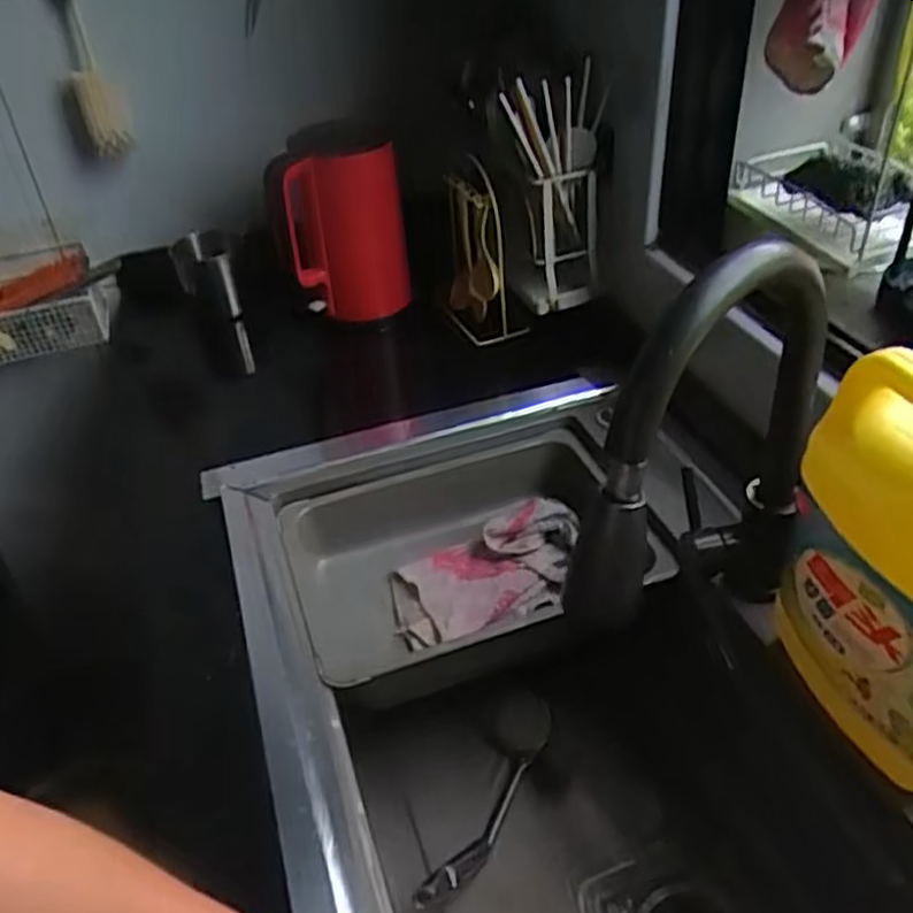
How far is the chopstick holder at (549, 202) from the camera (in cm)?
97.5
